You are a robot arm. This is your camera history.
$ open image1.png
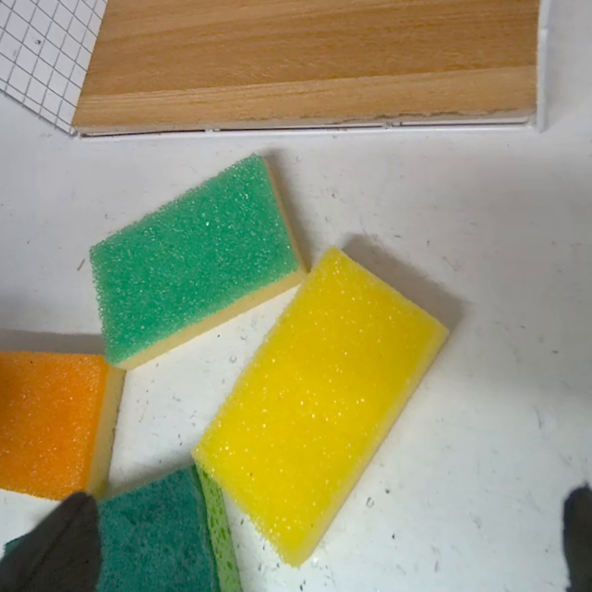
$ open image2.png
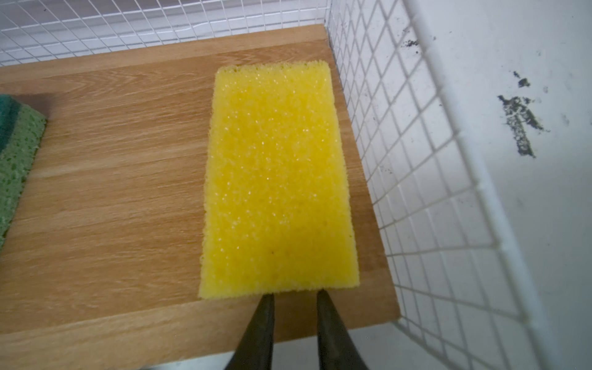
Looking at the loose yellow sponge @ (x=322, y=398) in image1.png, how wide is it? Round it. 7 cm.
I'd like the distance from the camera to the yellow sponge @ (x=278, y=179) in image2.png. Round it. 10 cm.
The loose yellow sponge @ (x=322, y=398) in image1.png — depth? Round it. 23 cm.
